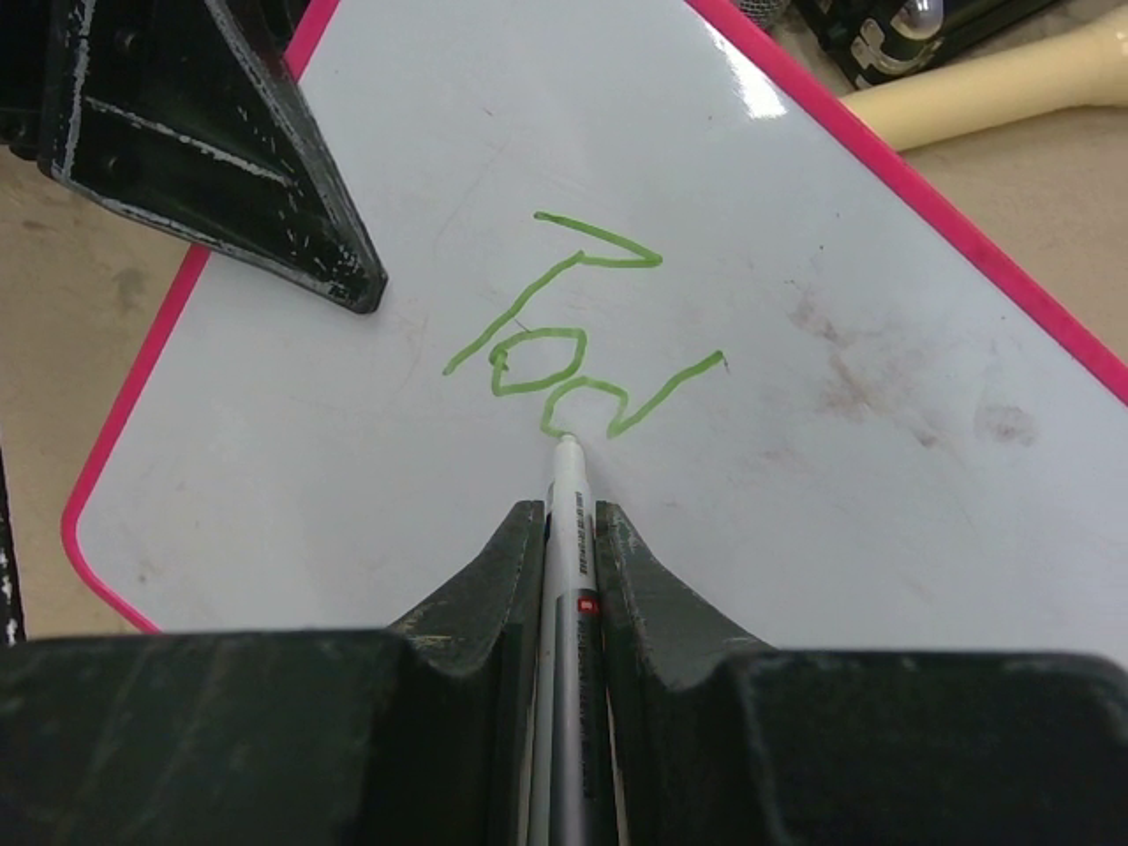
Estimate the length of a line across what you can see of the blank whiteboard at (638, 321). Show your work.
Real size ≈ 24.4 cm
Edges: (166, 306), (1089, 336)
Apparent size = √((1089 − 166)² + (336 − 306)²) = 923 px
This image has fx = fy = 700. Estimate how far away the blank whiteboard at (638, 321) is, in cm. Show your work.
Distance = focal length × real size / apparent size = 700 × 24.4 / 923 = 18.5 cm
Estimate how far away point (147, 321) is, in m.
0.338
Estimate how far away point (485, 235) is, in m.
0.174
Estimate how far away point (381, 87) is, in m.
0.168
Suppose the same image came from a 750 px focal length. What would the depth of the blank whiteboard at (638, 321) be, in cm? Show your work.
Distance = focal length × real size / apparent size = 750 × 24.4 / 923 = 19.8 cm
